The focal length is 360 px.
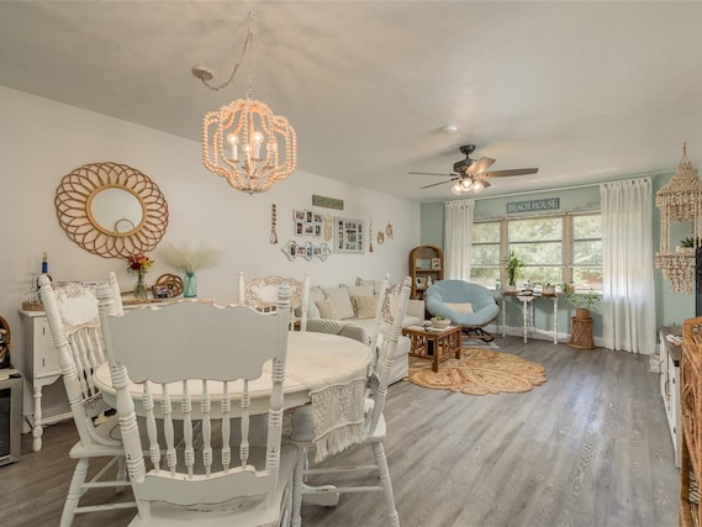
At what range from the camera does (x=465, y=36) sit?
1892 mm

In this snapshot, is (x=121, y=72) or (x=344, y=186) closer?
(x=121, y=72)

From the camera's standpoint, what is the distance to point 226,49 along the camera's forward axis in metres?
2.06

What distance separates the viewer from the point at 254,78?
7.74 feet

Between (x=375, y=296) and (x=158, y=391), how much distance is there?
3.75 metres

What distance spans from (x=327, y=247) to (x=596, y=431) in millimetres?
3602

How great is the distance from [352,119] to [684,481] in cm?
293

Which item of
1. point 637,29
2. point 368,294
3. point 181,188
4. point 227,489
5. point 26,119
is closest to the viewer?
point 227,489

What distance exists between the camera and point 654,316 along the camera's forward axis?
470cm

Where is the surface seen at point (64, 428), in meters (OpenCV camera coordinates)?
(-2.08, 1.21, 2.65)

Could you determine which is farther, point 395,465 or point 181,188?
point 181,188

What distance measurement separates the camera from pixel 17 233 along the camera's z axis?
260cm

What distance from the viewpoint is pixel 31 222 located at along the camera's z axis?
2.66 metres

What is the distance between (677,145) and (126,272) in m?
5.37

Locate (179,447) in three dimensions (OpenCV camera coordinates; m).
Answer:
(-0.83, 0.89, 1.76)

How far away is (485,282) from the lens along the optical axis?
20.6ft

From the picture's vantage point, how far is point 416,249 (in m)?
6.63

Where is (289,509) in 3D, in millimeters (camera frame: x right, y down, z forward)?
(-233, 933, 1369)

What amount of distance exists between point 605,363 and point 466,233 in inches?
112

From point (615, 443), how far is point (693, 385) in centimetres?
163

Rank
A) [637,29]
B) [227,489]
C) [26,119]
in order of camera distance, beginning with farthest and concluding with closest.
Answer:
[26,119] > [637,29] > [227,489]

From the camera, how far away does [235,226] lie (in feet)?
12.9

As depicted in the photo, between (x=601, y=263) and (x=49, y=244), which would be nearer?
(x=49, y=244)
